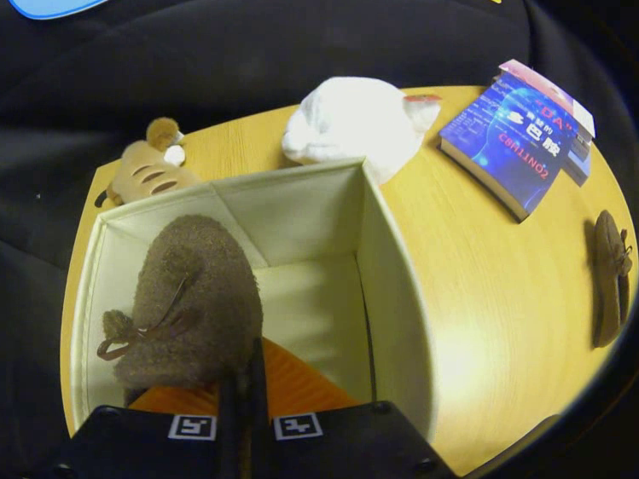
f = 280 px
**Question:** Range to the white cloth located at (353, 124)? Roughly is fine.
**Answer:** ~25 centimeters.

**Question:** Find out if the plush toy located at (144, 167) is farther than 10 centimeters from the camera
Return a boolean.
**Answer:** True

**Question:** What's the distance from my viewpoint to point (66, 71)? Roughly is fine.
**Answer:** ~24 centimeters.

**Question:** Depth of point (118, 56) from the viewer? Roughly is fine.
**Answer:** ~27 centimeters.

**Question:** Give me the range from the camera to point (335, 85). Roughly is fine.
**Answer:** ~26 centimeters.

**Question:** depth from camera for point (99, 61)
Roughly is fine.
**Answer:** ~26 centimeters.

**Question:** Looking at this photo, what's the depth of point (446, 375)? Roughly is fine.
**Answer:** ~23 centimeters.

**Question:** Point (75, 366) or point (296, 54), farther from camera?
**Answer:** Point (296, 54).

